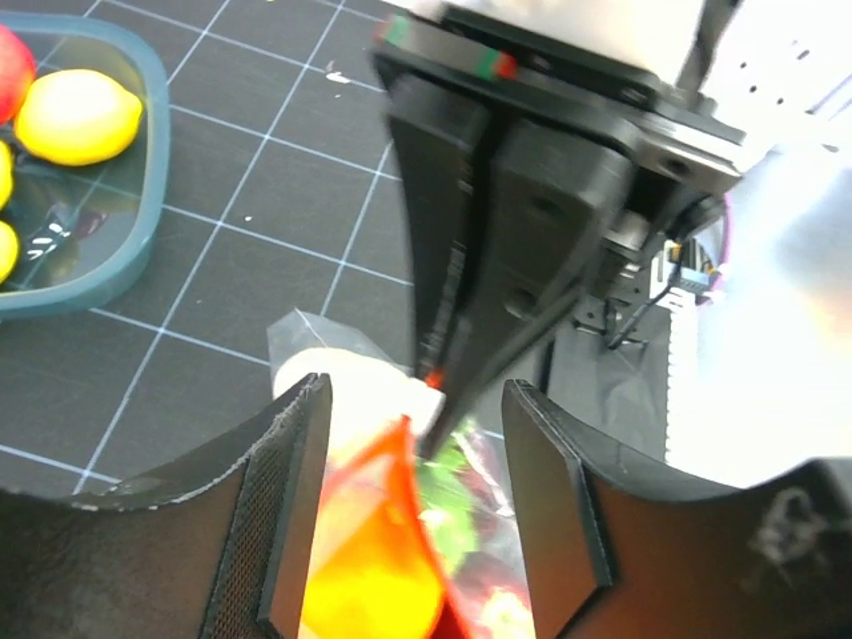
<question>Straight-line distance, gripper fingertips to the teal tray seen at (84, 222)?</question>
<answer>about 39.6cm</answer>
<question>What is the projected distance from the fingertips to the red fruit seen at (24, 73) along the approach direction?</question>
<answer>about 30.1cm</answer>
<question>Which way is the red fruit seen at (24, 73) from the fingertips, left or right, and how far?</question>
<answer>left: 28.7cm</answer>
